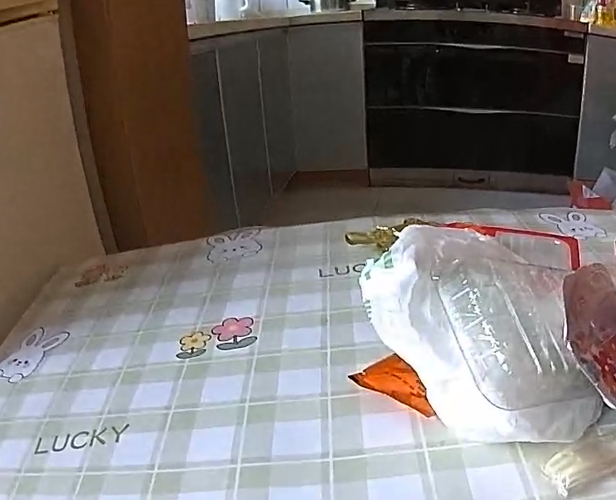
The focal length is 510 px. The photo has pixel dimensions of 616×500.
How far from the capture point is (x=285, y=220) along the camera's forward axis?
1.995 m

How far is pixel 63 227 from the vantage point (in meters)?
0.768

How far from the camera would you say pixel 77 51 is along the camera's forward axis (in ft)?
2.551

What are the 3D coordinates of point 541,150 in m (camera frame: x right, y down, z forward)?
(0.991, -0.479, 2.067)

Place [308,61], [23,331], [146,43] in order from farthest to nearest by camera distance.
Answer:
[308,61] > [146,43] > [23,331]

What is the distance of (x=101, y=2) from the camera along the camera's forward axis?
29.16 inches

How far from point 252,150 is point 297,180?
596 mm

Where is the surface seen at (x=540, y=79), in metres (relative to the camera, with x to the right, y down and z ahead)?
(0.926, -0.768, 1.933)

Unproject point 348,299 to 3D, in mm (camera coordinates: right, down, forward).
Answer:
(41, 51, 522)

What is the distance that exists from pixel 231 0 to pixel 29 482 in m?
2.565

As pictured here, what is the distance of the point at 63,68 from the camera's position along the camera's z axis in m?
0.744

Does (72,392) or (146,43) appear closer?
(72,392)

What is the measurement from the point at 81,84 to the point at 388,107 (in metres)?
1.563

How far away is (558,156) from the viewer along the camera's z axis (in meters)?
2.057

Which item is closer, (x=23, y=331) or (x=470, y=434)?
(x=470, y=434)

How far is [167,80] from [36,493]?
33.12 inches

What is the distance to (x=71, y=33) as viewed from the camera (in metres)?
0.756

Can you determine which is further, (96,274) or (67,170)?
(67,170)

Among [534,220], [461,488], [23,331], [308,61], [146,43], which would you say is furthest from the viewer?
[308,61]

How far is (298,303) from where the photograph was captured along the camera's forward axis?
528mm

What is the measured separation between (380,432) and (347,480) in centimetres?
5.0

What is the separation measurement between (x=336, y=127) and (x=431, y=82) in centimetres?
45.3

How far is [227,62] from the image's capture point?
150.4cm
